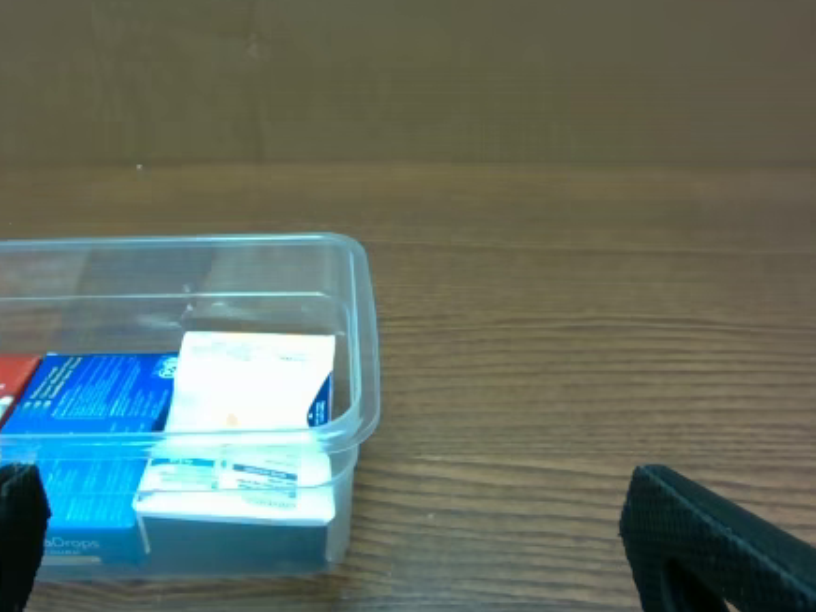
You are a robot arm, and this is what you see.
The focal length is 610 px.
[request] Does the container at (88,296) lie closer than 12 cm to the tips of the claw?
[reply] no
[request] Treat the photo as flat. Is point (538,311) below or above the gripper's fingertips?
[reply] above
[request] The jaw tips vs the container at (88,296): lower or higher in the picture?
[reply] lower
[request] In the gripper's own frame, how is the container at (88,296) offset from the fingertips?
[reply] 12.9 cm left; 7.4 cm down; 21.9 cm forward
